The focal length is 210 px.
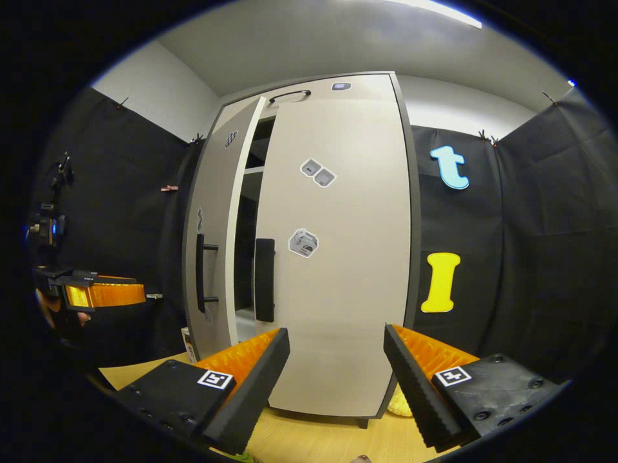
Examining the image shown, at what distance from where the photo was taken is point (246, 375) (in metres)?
0.078

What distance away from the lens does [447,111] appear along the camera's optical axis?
0.938 m

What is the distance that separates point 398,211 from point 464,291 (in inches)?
31.01

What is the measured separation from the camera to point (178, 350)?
852mm

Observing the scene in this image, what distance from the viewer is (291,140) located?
382mm

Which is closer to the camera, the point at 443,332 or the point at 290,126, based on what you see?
the point at 290,126

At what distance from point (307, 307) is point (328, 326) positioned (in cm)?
5.2

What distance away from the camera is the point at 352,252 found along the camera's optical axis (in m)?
0.316

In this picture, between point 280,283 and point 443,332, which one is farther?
point 443,332

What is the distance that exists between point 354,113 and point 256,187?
0.340 meters

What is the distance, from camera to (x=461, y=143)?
79.5cm

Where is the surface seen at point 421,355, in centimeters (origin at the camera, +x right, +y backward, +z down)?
(6.0, -8.2, 7.8)

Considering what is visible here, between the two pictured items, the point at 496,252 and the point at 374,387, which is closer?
the point at 374,387

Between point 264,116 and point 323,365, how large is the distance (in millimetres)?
643

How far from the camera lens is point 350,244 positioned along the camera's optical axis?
31.8 centimetres

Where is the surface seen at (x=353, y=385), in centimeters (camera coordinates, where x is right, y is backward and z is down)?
(7.3, -27.9, 33.0)

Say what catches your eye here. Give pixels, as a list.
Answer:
- wooden tabletop (318, 440)

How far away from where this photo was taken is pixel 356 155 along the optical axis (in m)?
0.338
